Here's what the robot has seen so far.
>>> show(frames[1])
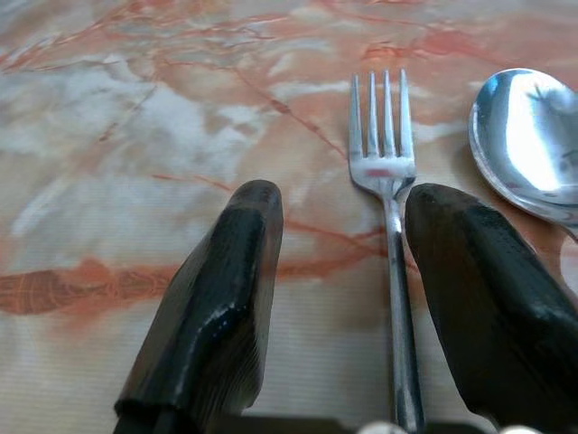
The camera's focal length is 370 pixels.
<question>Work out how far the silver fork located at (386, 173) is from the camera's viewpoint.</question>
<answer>roughly 0.126 meters</answer>
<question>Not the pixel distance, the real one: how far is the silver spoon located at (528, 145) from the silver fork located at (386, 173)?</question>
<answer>roughly 0.043 meters</answer>
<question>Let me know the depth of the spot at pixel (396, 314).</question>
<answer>roughly 0.095 meters</answer>
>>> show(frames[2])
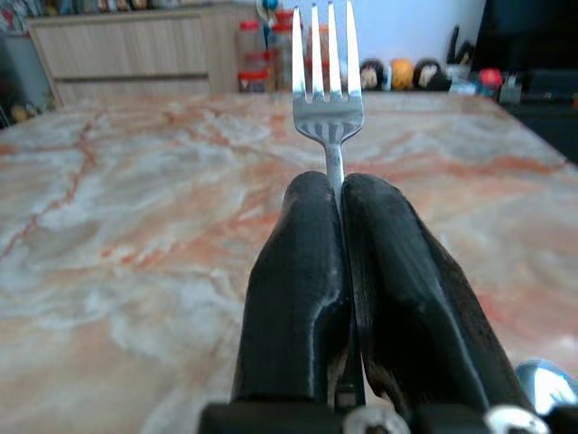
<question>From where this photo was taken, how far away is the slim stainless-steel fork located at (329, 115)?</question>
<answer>roughly 0.121 meters</answer>
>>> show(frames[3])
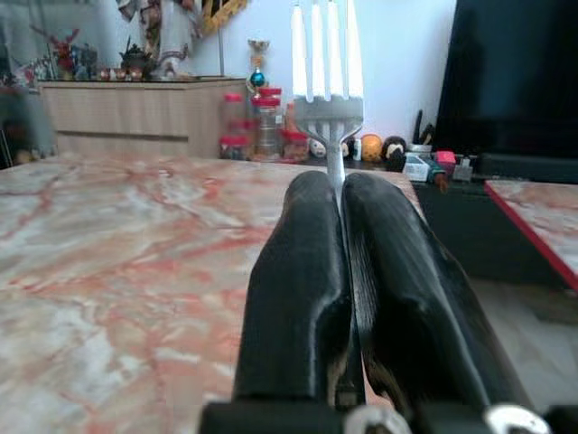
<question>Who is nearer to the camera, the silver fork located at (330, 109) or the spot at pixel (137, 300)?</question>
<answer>the silver fork located at (330, 109)</answer>
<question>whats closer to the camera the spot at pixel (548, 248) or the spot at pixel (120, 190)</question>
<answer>the spot at pixel (548, 248)</answer>
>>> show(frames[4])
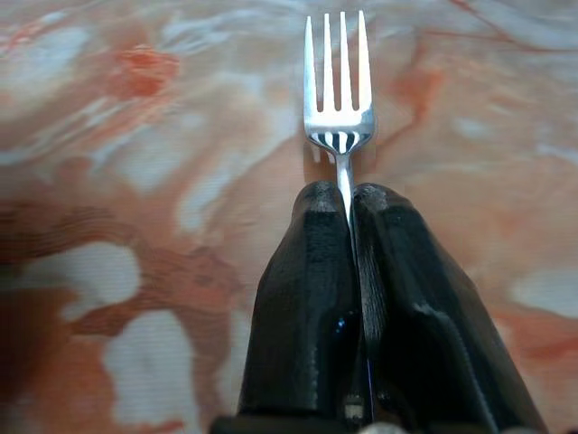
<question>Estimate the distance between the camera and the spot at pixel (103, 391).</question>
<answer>roughly 0.087 meters</answer>
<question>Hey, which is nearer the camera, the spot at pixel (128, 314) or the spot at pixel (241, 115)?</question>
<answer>the spot at pixel (128, 314)</answer>
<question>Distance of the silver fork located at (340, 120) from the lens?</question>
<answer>roughly 0.133 meters</answer>
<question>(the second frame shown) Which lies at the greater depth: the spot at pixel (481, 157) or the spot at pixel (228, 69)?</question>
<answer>the spot at pixel (228, 69)</answer>
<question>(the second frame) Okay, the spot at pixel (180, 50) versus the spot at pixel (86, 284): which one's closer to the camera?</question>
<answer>the spot at pixel (86, 284)</answer>
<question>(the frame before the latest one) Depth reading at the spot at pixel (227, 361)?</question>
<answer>roughly 0.275 meters</answer>
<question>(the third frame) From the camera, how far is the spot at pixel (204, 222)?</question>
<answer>roughly 0.516 meters</answer>
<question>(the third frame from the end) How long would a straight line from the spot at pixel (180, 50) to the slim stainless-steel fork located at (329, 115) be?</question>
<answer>roughly 1.013 meters</answer>
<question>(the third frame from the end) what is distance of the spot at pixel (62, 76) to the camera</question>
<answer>roughly 1.102 meters</answer>
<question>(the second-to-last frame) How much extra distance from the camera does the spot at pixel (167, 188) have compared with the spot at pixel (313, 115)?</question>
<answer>roughly 0.542 meters</answer>
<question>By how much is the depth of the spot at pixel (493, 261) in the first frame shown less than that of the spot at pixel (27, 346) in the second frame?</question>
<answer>0.155 meters</answer>
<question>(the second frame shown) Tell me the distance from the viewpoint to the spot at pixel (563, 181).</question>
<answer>roughly 0.371 meters</answer>
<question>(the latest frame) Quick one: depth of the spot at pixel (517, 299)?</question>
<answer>roughly 0.095 meters</answer>
